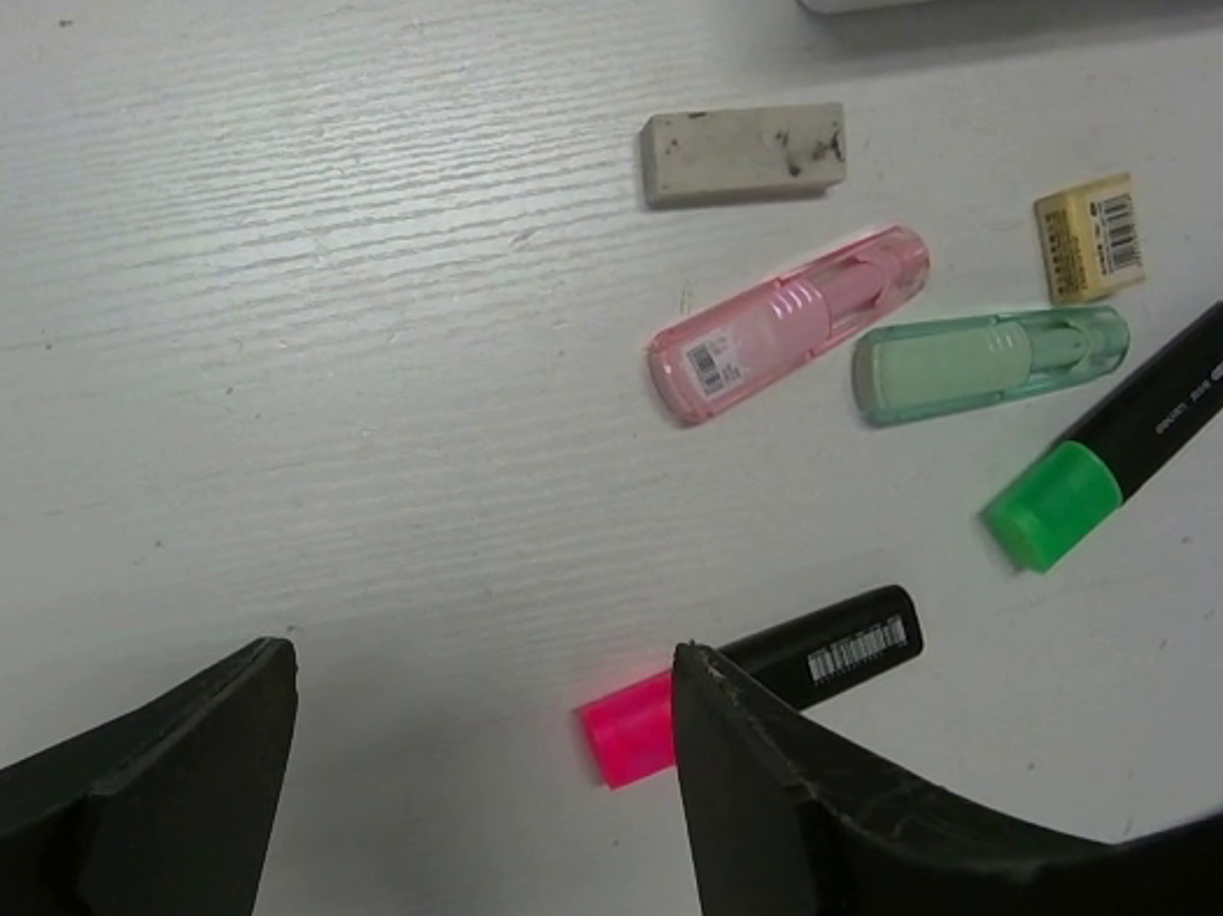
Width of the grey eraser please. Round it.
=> Around 0.02m.
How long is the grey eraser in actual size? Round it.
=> Around 0.06m.
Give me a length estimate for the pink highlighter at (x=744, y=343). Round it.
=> Around 0.09m.
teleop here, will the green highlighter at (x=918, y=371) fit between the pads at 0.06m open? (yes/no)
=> Yes.
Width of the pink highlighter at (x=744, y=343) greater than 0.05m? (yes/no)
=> No.
